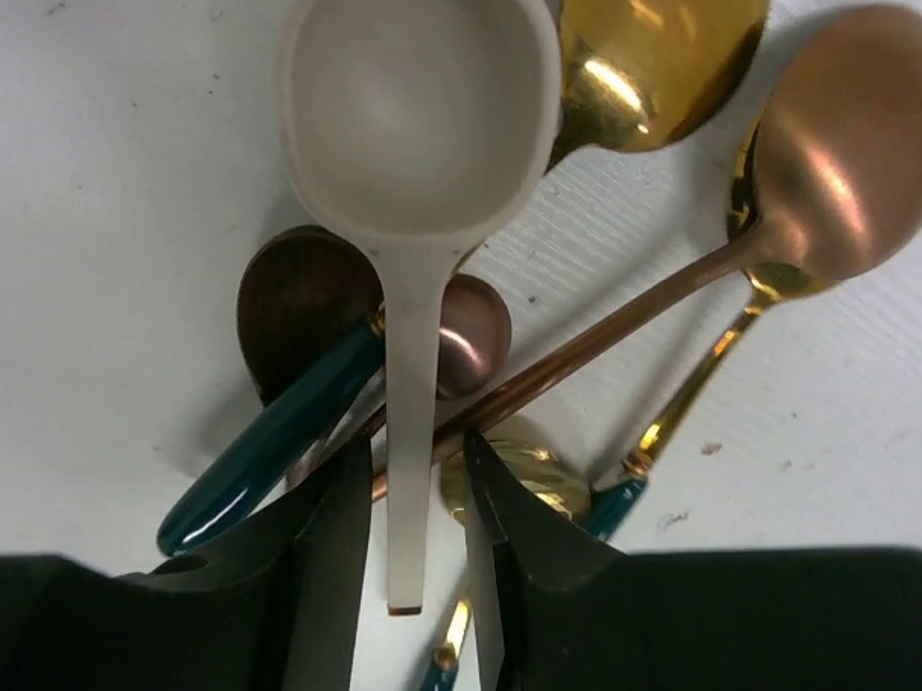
the brown spoon at <839, 137> left or right of hand ... right
the brown spoon at <839, 137> along-axis offset from the gripper tips ... 2.3 cm
the teal handle at <241, 478> distance (gripper tips) ... 4.2 cm
